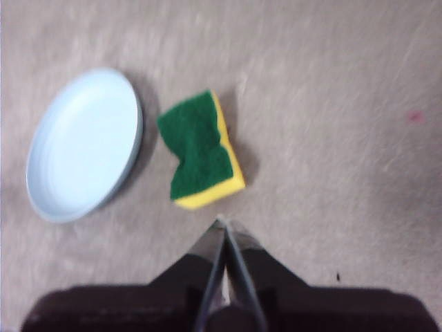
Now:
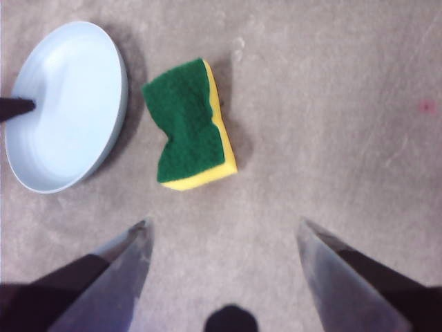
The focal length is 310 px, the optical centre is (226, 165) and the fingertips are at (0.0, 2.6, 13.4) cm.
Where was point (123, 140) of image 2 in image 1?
[138, 168]
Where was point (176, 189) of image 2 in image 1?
[188, 208]
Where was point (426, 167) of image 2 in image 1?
[422, 168]
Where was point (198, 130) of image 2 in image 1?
[208, 150]
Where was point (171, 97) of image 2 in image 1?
[183, 124]
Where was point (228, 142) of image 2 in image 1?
[235, 159]
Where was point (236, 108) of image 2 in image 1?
[242, 132]
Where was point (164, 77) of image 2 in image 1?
[176, 108]
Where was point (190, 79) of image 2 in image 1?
[199, 108]
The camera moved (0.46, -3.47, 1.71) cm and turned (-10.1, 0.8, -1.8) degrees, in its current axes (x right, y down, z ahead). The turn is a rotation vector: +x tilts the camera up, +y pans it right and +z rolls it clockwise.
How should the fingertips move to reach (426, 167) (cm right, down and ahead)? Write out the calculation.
Match in image 1: (422, 168)
Lens distortion: small
Corrected for the turn = (422, 168) rotated by (10.1, -0.8, 1.8) degrees = (419, 119)
Parallax in y = 119 - 167 = -48 px
Pixels from centre = 119 - 165 = -46 px
Depth = (focal length · move down - pixels from centre · move ahead) / parallax = (310 · (-3.47) - (-46) · 1.71) / (-48) = (-1075.7 - (-78.66)) / (-48) = -997.04 / (-48) = 20.8 cm
Right of the camera = (x - centre x) · depth / focal length = (426 - 226) · 20.8 / 310 = 13.4 cm
Down from the camera = (y - centre y) · depth / focal length = (167 - 165) · 20.8 / 310 = 0.1 cm
Offset = (right, down, depth) - fingertips = (13.4, 0.1, 20.8) - (0.0, 2.6, 13.4) = (13.4, -2.5, 7.4) cm
Between the fingers? no
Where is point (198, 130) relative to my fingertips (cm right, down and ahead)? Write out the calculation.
Match in image 1: (208, 150)
Lens distortion: small
Corrected for the turn = (208, 150) rotated by (10.1, -0.8, 1.8) degrees = (205, 93)
Parallax in y = 93 - 130 = -37 px
Pixels from centre = 93 - 165 = -72 px
Depth = (focal length · move down - pixels from centre · move ahead) / parallax = (310 · (-3.47) - (-72) · 1.71) / (-37) = (-1075.7 - (-123.12)) / (-37) = -952.58 / (-37) = 25.7 cm
Right of the camera = (x - centre x) · depth / focal length = (198 - 226) · 25.7 / 310 = -2.3 cm
Down from the camera = (y - centre y) · depth / focal length = (130 - 165) · 25.7 / 310 = -2.9 cm
Offset = (right, down, depth) - fingertips = (-2.3, -2.9, 25.7) - (0.0, 2.6, 13.4) = (-2.3, -5.5, 12.3) cm
Between the fingers? no
